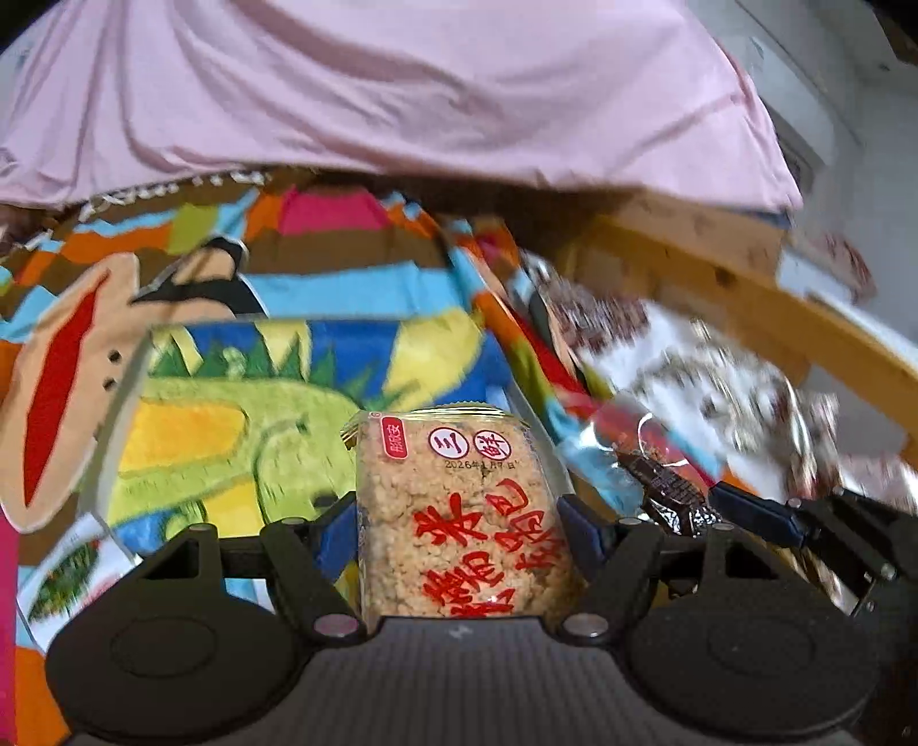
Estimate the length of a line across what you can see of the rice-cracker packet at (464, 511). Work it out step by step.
True size: about 6.6 cm
Opposite edges: (359, 515), (556, 509)
Apparent size = sqrt((556 - 359)^2 + (515 - 509)^2) = 197 px
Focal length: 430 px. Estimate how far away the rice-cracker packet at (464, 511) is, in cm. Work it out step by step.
Depth = focal length * true size / apparent size = 430 * 6.6 / 197 = 14.4 cm
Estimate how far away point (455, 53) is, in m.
0.465
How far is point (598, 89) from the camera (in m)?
0.506
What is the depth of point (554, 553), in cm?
12.8
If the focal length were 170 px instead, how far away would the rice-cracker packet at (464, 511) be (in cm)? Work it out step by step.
Depth = focal length * true size / apparent size = 170 * 6.6 / 197 = 5.7 cm
